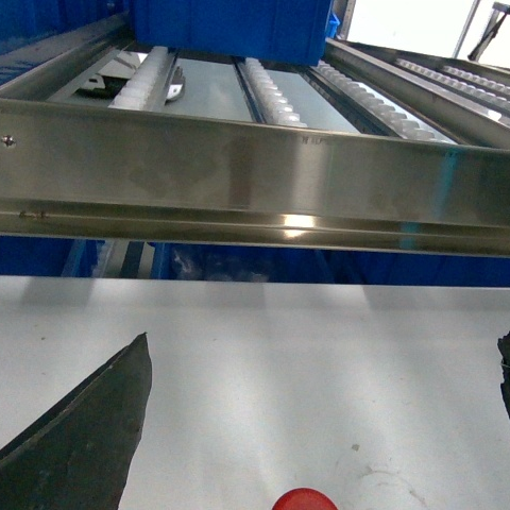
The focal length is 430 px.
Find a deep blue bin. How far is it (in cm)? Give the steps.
Position in the image: (283, 31)
Edges: (136, 32), (325, 32)
Size in the image = 325 - 136 = 189 px
Physical size ≈ 32.0 cm
Depth = focal length * physical size / size in the image = 430 * 32.0 / 189 = 72.8 cm
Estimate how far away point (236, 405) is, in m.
0.33
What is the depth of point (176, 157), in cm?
29.3
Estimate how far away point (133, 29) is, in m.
0.70
